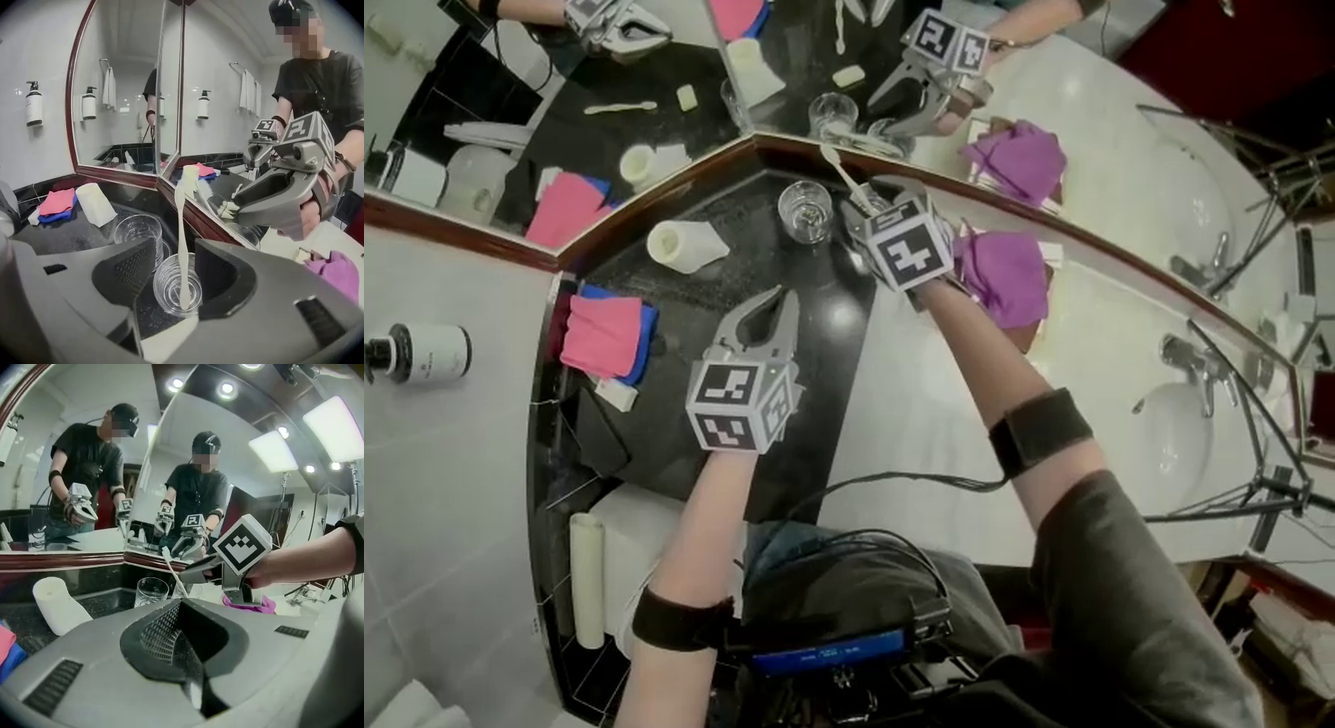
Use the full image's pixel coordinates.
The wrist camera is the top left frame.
Question: Find the distance between the toothbrush at <182, 228> and the camera. Reply in plain English.
Answer: It's roughly 0.134 meters from the lens.

Question: What's the z-distance of the spot at <208, 254> from the camera? Reply in plain English.
Answer: It's roughly 0.074 meters from the lens.

Question: Report the point-to-point distance between the toothbrush at <182, 228> and the spot at <216, 92>. Reply in plain English.
Answer: Just about 0.838 meters.

Question: distance from camera to the spot at <166, 255>? Reply in plain English.
Answer: Around 0.198 meters.

Question: Identify the one closer to the camera: the spot at <159, 182> or the spot at <216, 92>. Reply in plain English.
Answer: The spot at <159, 182>.

Question: Estimate depth: the spot at <191, 222>. Reply in plain English.
Answer: Depth: 0.153 meters.

Question: What's the depth of the spot at <181, 134> in this frame? Reply in plain English.
Answer: Somewhere near 0.565 meters.

Question: Estimate the distance from the camera to the spot at <238, 119>. Reply in plain English.
Answer: It's about 0.825 meters away.

